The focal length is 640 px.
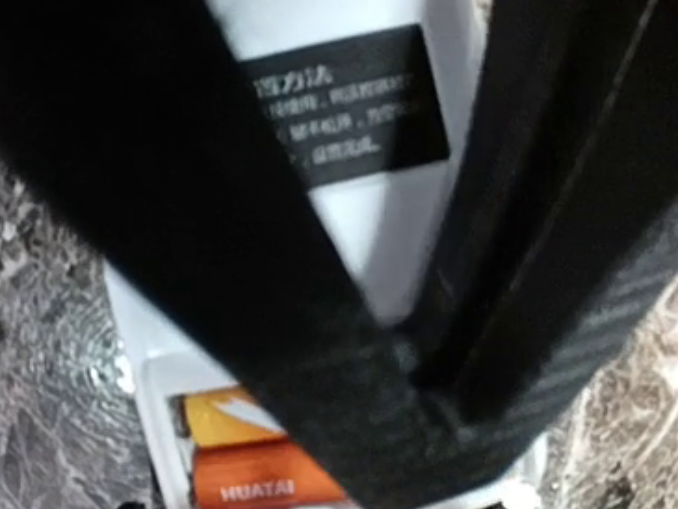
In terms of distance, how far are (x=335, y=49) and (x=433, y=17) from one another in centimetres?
1.3

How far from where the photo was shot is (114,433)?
10.0 cm

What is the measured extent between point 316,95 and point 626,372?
0.070 meters

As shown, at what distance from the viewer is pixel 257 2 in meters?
0.072

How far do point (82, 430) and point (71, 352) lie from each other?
1.4 centimetres

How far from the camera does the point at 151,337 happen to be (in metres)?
0.082

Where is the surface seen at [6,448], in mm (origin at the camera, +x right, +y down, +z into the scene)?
(-59, 36, 101)

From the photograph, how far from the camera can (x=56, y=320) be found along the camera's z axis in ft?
0.318

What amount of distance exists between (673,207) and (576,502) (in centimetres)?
8.3

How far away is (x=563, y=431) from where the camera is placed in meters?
0.102

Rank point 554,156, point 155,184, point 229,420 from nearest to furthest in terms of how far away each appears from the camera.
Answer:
point 155,184
point 554,156
point 229,420

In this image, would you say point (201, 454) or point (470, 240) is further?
point (201, 454)

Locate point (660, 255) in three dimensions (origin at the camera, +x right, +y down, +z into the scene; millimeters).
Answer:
(24, 1, 44)

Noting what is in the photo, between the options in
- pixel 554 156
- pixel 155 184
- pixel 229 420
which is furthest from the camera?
pixel 229 420

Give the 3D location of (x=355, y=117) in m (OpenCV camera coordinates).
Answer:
(0.002, -0.016, 0.074)

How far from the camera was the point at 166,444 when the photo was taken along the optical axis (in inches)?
3.42

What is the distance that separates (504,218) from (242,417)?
0.048m

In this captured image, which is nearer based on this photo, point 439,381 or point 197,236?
point 197,236

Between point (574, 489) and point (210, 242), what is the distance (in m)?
0.099

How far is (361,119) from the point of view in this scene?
0.074 metres

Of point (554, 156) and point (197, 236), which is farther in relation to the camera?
point (554, 156)

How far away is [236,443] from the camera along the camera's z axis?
3.40 inches

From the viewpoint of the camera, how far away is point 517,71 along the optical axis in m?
0.055
